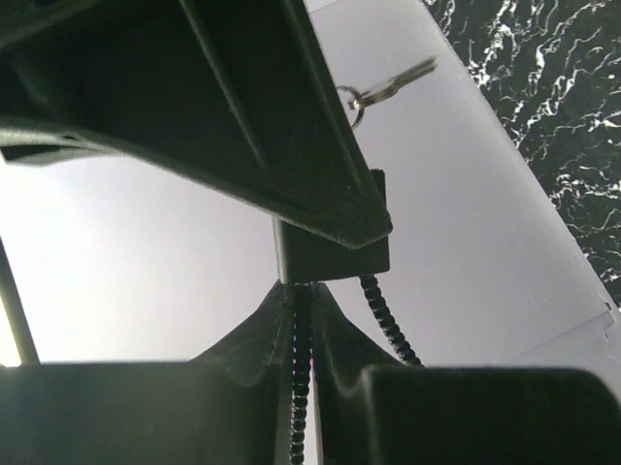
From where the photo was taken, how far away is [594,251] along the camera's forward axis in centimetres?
70.1

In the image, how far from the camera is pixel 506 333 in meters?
0.737

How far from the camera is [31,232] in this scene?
813mm

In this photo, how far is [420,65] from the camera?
0.851 meters

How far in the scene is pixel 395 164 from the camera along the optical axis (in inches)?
31.92

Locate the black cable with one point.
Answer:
[387, 320]

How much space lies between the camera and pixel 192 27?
0.319 ft

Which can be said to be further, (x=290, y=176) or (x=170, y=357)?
(x=170, y=357)

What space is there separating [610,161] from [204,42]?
66.4 cm

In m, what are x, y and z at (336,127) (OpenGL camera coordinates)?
(0.006, 0.026, -0.105)

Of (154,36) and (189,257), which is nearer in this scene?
(154,36)

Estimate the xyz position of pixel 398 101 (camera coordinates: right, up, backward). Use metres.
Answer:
(0.175, 0.262, -0.838)

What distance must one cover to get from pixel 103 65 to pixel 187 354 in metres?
0.725

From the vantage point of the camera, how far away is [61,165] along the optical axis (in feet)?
2.752

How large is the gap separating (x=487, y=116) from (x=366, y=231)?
2.646 feet

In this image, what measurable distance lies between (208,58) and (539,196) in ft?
2.667

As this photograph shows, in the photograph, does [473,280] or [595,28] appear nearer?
[595,28]

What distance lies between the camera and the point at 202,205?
0.808 meters
